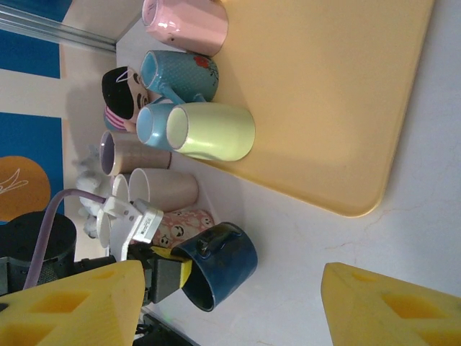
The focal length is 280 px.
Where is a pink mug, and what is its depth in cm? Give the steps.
Position in the image: (192, 25)
Endpoints: (146, 28), (227, 28)
Span in pixels = 227 - 146 = 81 px
Real span ≈ 12.2 cm
Depth = focal length × real span / span in pixels = 280 × 12.2 / 81 = 42.2 cm
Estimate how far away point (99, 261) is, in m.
0.323
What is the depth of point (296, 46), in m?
0.346
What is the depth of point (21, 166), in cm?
70.5
